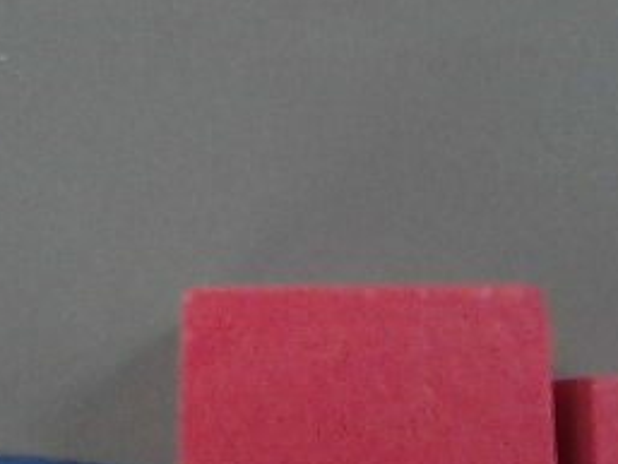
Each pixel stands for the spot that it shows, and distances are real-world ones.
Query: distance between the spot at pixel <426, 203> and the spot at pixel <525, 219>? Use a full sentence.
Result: The real-world distance between the spot at pixel <426, 203> and the spot at pixel <525, 219> is approximately 1.8 centimetres.
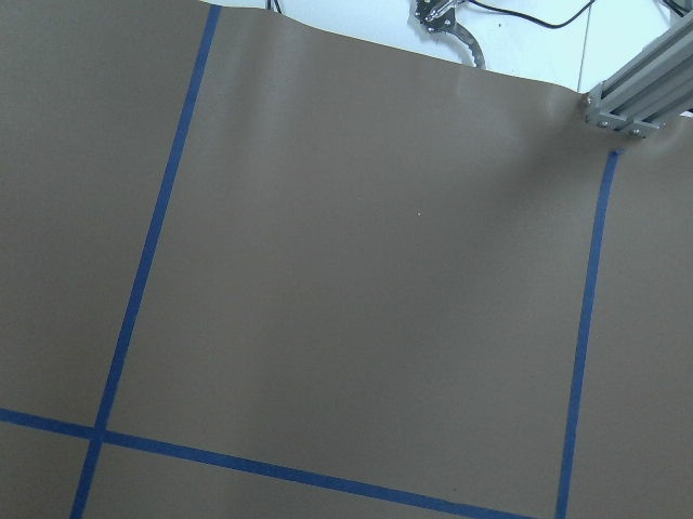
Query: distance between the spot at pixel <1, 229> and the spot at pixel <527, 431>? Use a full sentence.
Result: The real-world distance between the spot at pixel <1, 229> and the spot at pixel <527, 431> is approximately 49.0 centimetres.
